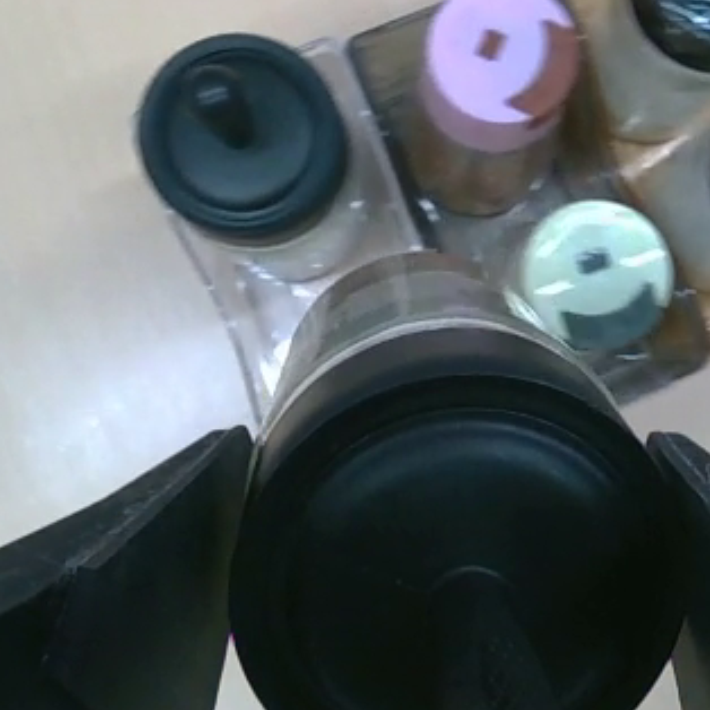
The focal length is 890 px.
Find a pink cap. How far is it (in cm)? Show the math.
Position in the image: (503, 46)
Edge pixels: (427, 41), (571, 88)
Size in the image = √((571 - 427)² + (88 - 41)²) = 151 px
True size ≈ 4.6 cm
Depth = focal length × true size / size in the image = 890 × 4.6 / 151 = 27.1 cm
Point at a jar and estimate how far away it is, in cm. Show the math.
Position in the image: (240, 125)
Edge pixels: (193, 223), (326, 90)
Size in the image = √((326 - 193)² + (223 - 90)²) = 188 px
True size ≈ 5.6 cm
Depth = focal length × true size / size in the image = 890 × 5.6 / 188 = 26.5 cm
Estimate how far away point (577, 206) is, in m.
0.27
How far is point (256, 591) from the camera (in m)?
0.12
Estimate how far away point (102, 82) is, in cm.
36.7
